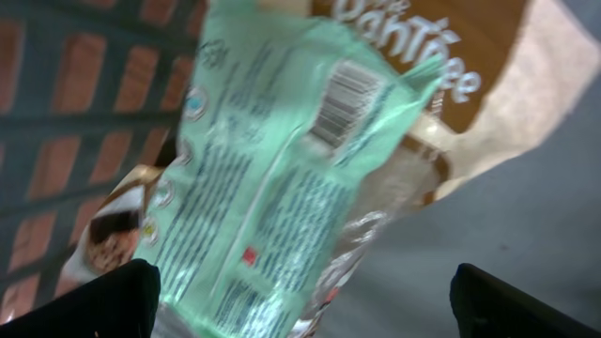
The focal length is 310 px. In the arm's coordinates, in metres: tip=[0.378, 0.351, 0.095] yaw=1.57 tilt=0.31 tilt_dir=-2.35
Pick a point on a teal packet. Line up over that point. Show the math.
Teal packet: pixel (301, 109)
Where the gripper would land: (302, 267)
Offset right in the image ≈ -0.002 m
Offset up in the image ≈ 0.051 m
Image right, in the arm's axes = (cos(yaw), sin(yaw)) = (cos(1.57), sin(1.57)) = (0.001, 1.000)
Image up, in the arm's axes = (-sin(yaw), cos(yaw)) = (-1.000, 0.001)
Move = offset right * image right + offset up * image up = -0.002 * (0.001, 1.000) + 0.051 * (-1.000, 0.001) = (-0.051, -0.002) m
Target = tip + move = (0.378, 0.351) + (-0.051, -0.002) = (0.327, 0.349) m
Length of the move = sqrt((-0.051)^2 + (-0.002)^2) = 0.051 m
Lined up already (within 0.02 m)? 0.051 >= 0.02, so no
